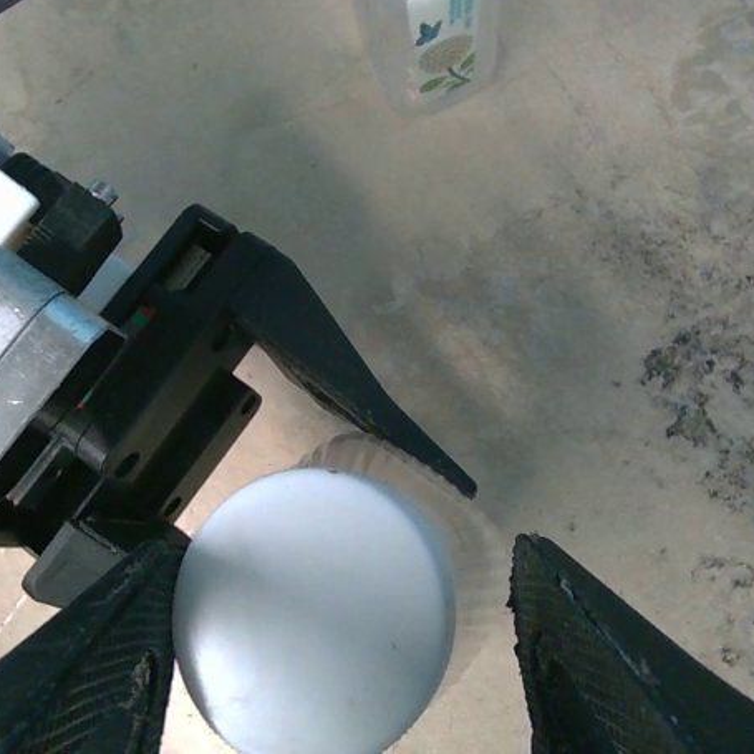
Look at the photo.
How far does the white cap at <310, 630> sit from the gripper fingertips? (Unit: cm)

The white cap at <310, 630> is 1.0 cm away.

